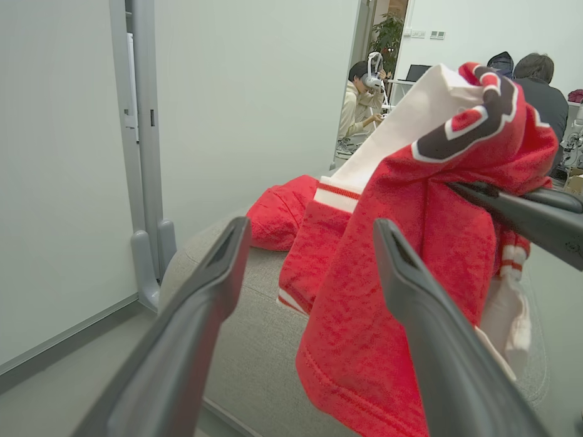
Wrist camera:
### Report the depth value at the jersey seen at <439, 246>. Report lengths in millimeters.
164 mm.

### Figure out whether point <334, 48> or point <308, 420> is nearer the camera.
Point <308, 420>.

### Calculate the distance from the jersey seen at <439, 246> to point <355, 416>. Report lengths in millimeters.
107 mm.

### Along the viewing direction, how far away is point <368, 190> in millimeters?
163 mm.

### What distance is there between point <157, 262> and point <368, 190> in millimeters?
732 mm.

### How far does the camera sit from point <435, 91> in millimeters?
150 mm.

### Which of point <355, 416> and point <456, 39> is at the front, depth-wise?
Point <355, 416>.

